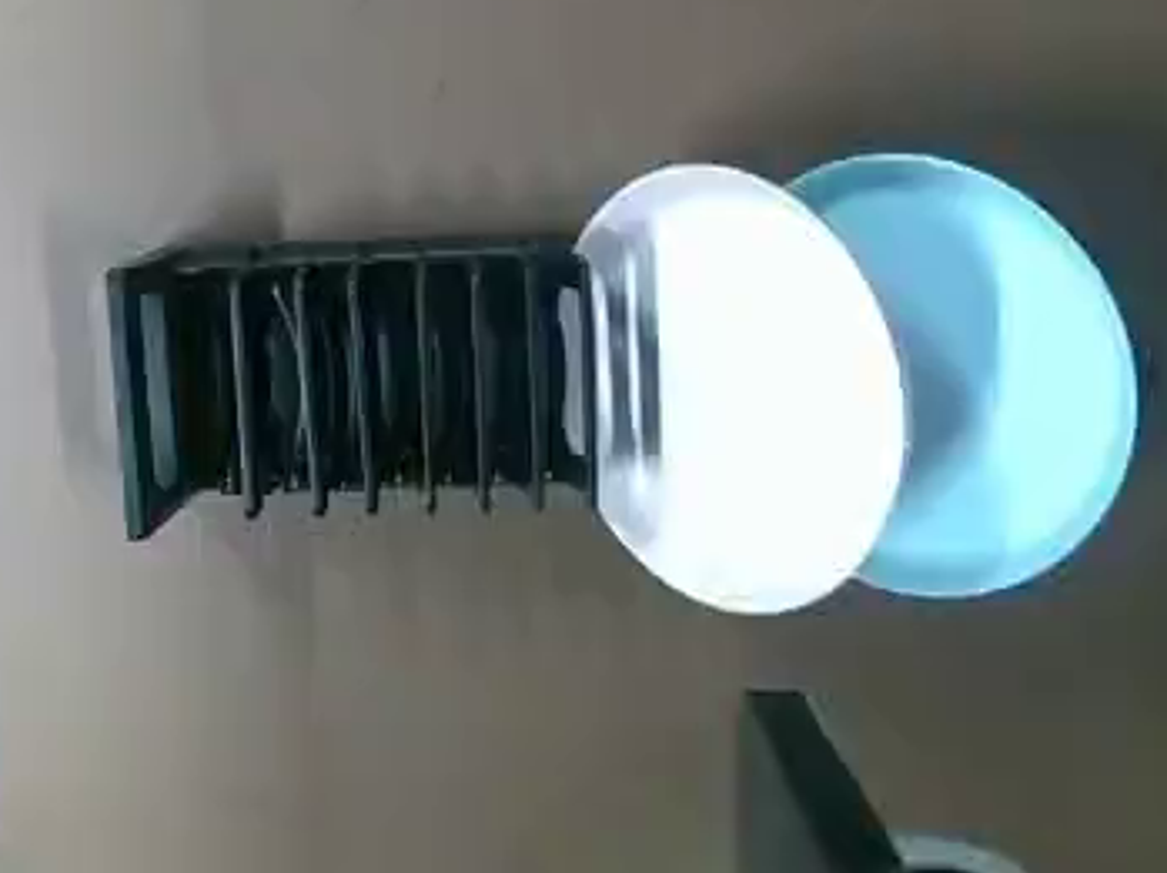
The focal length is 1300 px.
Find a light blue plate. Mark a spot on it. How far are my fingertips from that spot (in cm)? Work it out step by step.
Where the fingertips would meet: at (364, 700), depth ≈ 15.6 cm
Light blue plate: at (1001, 309), depth ≈ 52.7 cm
Forward = object depth - fingertip depth = 52.7 - 15.6 = 37.1 cm
Right of the fingertips ≈ 24.0 cm
Down from the fingertips ≈ -2.9 cm
Straight-line distance = √(forward² + right² + down²) = √(37.1² + 24.0² + (-2.9)²) = 44.3 cm
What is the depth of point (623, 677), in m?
0.64
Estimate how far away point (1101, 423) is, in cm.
49.2
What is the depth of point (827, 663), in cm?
63.0
